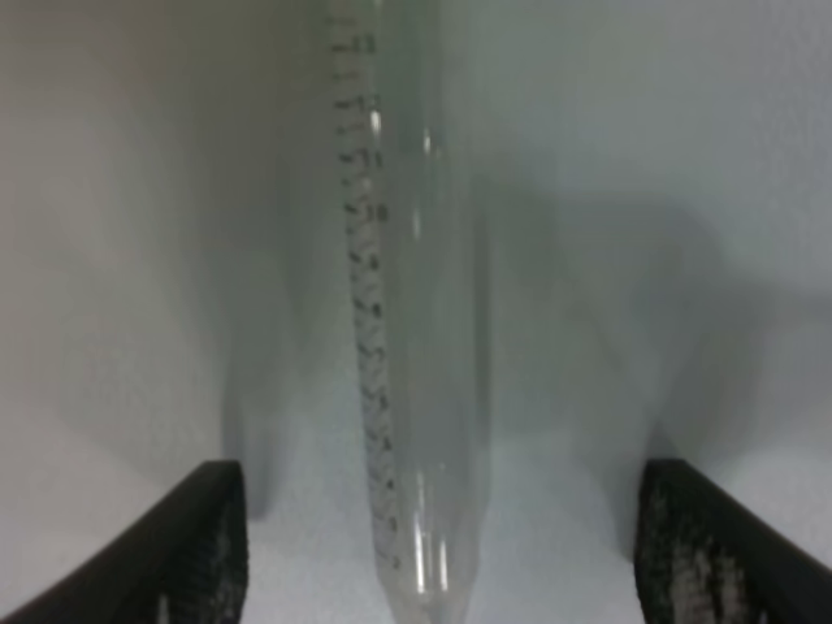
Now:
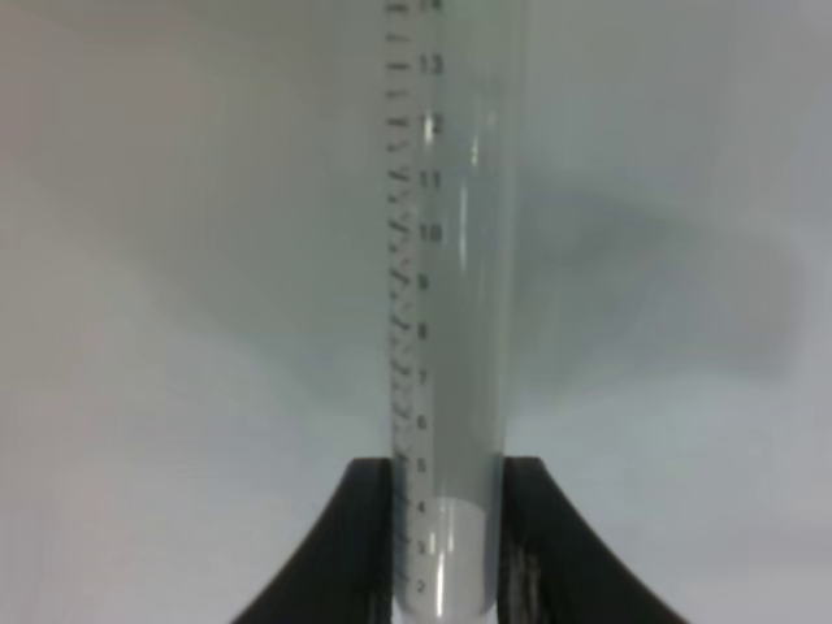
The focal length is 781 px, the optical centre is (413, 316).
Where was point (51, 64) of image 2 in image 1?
out of view
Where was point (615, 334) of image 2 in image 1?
[667, 279]
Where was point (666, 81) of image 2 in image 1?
out of view
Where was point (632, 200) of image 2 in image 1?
[693, 102]
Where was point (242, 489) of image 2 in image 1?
hidden
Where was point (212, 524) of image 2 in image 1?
hidden
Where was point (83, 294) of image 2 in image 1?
out of view
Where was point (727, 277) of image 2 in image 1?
[814, 202]
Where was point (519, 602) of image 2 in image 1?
on the gripper
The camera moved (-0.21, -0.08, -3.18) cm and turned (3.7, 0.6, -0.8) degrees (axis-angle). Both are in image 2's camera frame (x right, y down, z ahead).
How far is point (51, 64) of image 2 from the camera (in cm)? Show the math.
Same point in image 1: out of view, so can't triangulate
Depth ≈ 14.5 cm
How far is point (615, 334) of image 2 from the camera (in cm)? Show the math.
Same point in image 1: (667, 279)
Lens distortion: small
Corrected for the turn = (667, 279) rotated by (-3.7, -0.6, 0.8) degrees = (658, 333)
Disparity in x = 658 - 615 = 43 px
Pixels from centre = 658 - 413 = 245 px
Depth = (focal length * move right - pixels from centre * move ahead) / disparity = (781 * (-0.21) - 245 * (-3.18)) / 43 = (-164.01 - (-779.1)) / 43 = 615.09 / 43 = 14.3 cm
